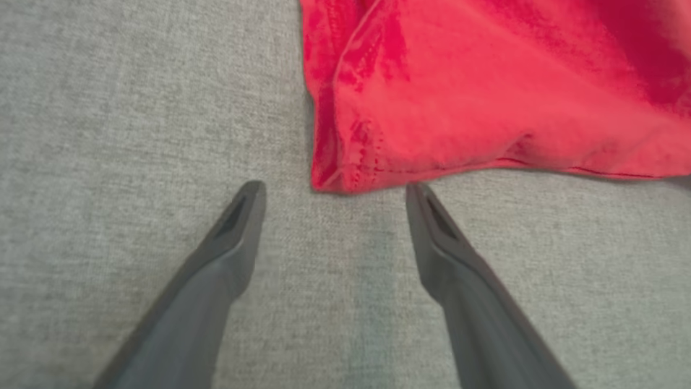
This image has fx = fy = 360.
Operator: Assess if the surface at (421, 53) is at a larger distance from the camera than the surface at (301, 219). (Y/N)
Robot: Y
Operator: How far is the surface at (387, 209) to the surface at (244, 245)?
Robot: 5.1 centimeters
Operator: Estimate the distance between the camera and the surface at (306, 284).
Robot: 9.9 centimeters
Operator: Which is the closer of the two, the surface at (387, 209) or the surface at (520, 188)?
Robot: The surface at (387, 209)
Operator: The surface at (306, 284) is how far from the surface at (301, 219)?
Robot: 1.9 centimeters
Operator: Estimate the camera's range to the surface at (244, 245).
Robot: 8.3 centimeters
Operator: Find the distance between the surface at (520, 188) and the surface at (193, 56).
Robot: 12.9 centimeters
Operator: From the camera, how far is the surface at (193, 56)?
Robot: 10.3 centimeters
